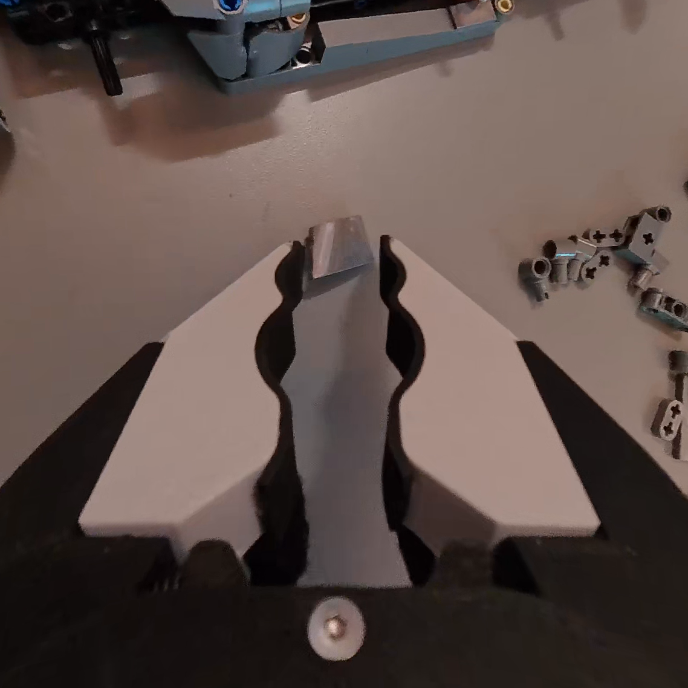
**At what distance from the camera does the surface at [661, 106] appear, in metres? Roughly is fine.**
The camera is 0.18 metres from the surface at [661, 106].

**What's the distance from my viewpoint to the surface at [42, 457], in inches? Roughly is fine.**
Depth: 3 inches.

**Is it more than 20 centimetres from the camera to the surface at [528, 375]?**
No.

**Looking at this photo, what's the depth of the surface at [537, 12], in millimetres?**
I'd say 169 millimetres.

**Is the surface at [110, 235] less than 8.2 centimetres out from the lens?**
No.

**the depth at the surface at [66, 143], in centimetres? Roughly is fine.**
It's 14 centimetres away.

